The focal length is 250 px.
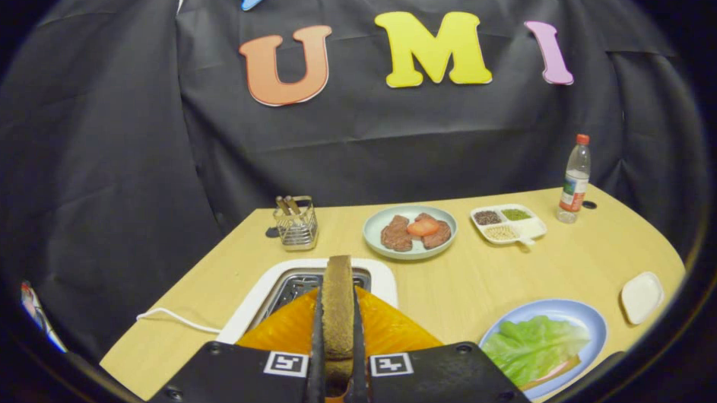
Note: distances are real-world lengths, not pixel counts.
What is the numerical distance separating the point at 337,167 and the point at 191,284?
23.27 inches

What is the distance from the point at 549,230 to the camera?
0.439 meters

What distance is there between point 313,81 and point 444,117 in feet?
1.437

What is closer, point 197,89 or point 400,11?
point 400,11

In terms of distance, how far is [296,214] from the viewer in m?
0.501

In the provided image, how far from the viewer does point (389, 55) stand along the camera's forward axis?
0.632m

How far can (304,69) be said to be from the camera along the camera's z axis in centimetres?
66.3

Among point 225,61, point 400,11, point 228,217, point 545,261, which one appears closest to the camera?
point 545,261

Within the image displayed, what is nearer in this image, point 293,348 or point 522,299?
point 293,348

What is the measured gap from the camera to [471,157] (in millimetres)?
744

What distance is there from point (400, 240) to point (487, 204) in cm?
30.8

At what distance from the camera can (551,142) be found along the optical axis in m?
0.676

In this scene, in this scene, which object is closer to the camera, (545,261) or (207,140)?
(545,261)

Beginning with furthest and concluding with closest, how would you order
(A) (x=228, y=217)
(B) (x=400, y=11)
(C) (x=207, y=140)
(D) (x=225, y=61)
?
(A) (x=228, y=217)
(C) (x=207, y=140)
(D) (x=225, y=61)
(B) (x=400, y=11)

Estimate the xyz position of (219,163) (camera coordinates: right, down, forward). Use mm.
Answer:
(-512, -153, 788)

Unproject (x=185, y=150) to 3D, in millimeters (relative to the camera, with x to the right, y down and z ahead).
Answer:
(-617, -193, 698)

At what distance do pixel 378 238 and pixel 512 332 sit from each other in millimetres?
369

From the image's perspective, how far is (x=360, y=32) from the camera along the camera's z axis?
1.966 feet

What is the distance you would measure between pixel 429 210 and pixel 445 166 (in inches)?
9.99

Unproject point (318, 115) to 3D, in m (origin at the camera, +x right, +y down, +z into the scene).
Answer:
(-0.127, -0.312, 0.726)

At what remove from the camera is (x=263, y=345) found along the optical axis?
8.1cm

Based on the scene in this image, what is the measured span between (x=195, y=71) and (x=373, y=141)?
0.716m

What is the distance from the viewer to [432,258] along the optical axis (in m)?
0.451
